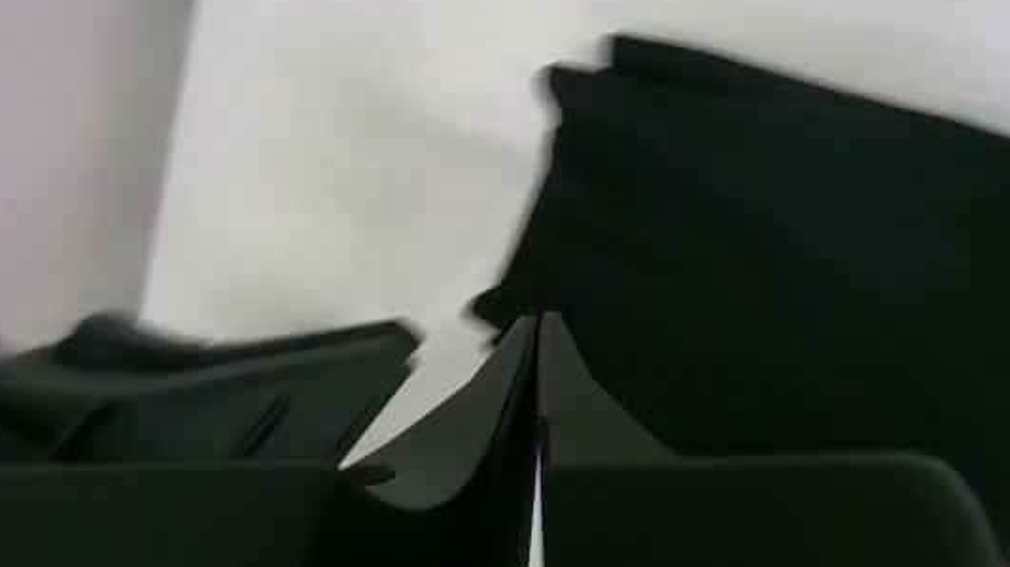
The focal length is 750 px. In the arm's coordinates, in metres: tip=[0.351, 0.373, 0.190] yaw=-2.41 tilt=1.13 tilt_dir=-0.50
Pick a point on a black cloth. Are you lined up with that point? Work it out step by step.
Black cloth: pixel (785, 265)
Going straight down, the gripper lands at: (801, 334)
Error right in the picture ≈ -0.005 m
Error up in the picture ≈ 0.026 m
Picture right, in the arm's axes = (cos(yaw), sin(yaw)) = (cos(-2.41), sin(-2.41)) = (-0.744, -0.668)
Picture up, in the arm's axes = (-sin(yaw), cos(yaw)) = (0.668, -0.744)
Move = error right × picture right + error up × picture up = -0.005 × (-0.744, -0.668) + 0.026 × (0.668, -0.744) = (0.021, -0.016) m
Goal = tip + move = (0.351, 0.373) + (0.021, -0.016) = (0.372, 0.357) m
Length of the move = √(0.021² + (-0.016)²) = 0.026 m
Lined up (within 0.02 m)? 0.026 ≥ 0.02, so no
